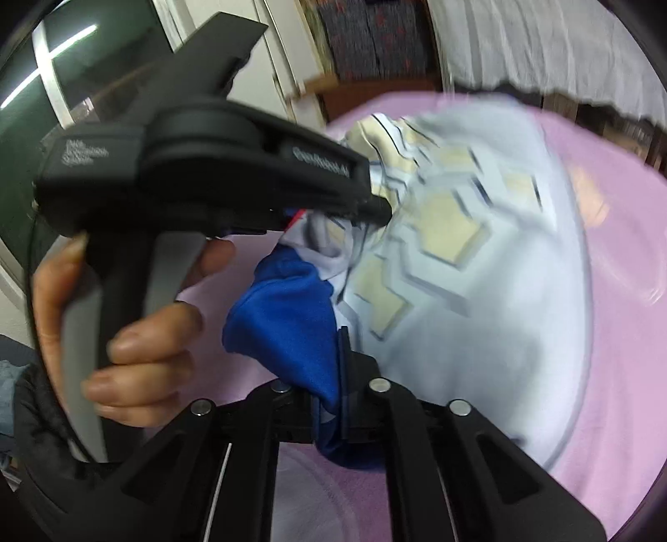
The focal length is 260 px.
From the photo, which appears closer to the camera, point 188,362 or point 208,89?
point 208,89

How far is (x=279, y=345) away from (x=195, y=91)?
0.09 meters

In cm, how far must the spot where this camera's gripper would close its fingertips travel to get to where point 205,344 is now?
13.2

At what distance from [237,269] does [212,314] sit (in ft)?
0.17

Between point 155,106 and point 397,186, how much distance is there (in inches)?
5.02

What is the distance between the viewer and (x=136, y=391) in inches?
2.68

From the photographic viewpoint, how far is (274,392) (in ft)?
0.23

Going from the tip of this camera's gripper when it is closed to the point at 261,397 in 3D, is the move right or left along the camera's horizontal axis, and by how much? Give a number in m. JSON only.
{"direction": "left", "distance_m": 0.022}

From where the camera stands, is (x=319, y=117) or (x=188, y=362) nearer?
(x=188, y=362)

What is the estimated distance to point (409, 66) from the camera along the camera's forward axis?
0.84 meters

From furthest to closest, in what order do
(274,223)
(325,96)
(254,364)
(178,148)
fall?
(325,96), (254,364), (274,223), (178,148)

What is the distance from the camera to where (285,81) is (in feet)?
3.04

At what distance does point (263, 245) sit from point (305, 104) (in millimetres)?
1159

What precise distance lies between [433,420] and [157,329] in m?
0.10

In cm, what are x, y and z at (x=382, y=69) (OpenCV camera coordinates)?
(24.6, -96.1, 91.8)

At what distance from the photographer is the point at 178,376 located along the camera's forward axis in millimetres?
85

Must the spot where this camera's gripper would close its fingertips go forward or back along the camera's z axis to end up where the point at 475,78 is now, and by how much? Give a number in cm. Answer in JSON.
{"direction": "forward", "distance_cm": 48.3}

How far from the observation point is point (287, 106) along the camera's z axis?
3.338 ft

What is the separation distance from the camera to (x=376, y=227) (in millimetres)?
135

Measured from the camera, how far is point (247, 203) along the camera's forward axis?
7.5cm

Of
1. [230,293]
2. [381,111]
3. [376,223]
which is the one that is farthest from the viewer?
[381,111]

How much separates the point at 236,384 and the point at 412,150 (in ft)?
0.66

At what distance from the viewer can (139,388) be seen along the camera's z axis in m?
0.07

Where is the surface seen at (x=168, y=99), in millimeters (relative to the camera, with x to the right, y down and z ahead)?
(-51, -54, 55)

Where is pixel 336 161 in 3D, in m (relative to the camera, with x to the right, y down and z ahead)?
(0.002, -0.037, 0.080)

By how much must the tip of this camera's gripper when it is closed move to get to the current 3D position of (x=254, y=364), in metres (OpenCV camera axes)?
(-0.058, 0.031, 0.049)
